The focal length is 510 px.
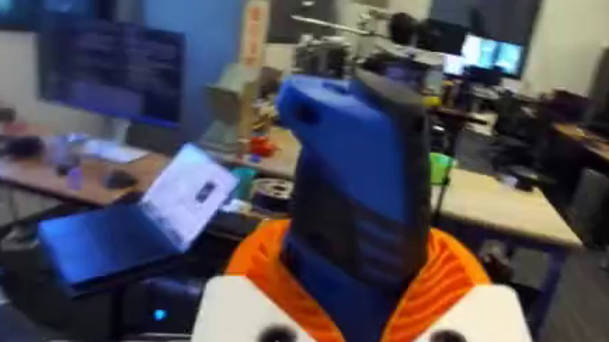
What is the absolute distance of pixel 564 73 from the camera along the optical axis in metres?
6.691

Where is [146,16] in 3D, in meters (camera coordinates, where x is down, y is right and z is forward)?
(-0.903, -0.914, 3.134)

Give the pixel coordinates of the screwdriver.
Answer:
(355, 191)

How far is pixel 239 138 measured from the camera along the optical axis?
251.9cm

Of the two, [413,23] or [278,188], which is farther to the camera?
[413,23]

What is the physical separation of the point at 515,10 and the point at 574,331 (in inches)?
200.29

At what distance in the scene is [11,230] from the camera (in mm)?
2947

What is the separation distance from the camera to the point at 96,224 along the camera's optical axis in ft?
4.314

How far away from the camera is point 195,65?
121.46 inches

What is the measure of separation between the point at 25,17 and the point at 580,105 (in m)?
6.098

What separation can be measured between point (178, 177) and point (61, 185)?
1.932 ft

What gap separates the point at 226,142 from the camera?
2533mm

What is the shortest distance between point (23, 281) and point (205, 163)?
1.696m

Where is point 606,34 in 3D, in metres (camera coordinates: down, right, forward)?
(-1.779, 3.915, 6.435)

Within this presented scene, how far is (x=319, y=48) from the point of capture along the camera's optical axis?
16.586 ft

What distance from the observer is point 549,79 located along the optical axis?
6761mm

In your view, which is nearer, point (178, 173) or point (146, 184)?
point (178, 173)

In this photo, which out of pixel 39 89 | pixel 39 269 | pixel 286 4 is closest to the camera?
pixel 39 89
